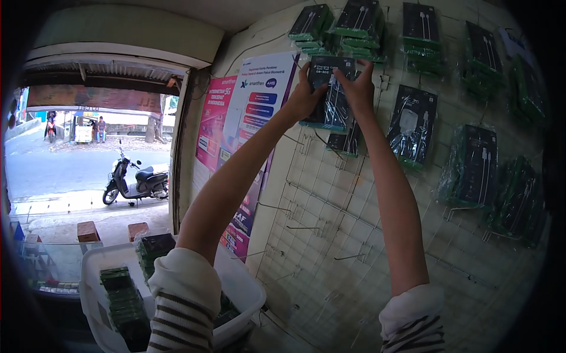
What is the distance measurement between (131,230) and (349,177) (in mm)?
2324

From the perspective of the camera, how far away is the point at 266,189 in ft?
2.49

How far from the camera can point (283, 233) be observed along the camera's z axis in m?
0.70

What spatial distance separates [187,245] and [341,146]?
16.94 inches

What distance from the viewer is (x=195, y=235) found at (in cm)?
18.6

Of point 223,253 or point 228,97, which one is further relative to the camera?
point 228,97

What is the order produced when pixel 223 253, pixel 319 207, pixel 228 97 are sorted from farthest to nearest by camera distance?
pixel 228 97 > pixel 223 253 > pixel 319 207

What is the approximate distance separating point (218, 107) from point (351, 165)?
2.948 ft

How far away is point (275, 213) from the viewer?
72.6 cm

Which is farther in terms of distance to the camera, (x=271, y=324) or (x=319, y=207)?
(x=271, y=324)

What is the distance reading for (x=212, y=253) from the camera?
0.677ft

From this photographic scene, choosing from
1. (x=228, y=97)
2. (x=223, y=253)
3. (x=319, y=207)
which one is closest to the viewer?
(x=319, y=207)

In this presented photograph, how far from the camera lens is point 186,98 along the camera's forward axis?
1.15 m

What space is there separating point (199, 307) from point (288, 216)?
0.56 meters

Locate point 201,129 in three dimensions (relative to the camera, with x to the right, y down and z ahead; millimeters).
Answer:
(-588, -302, 1225)

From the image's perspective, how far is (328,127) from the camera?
324 mm

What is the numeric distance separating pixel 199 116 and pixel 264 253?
1104mm

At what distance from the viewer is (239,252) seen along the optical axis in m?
0.94

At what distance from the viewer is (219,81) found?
1041 mm

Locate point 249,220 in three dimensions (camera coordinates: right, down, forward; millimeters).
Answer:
(-154, 245, 847)

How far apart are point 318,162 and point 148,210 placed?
347.3 cm

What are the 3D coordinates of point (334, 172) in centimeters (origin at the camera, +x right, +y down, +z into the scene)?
(16.9, 0.7, 55.5)
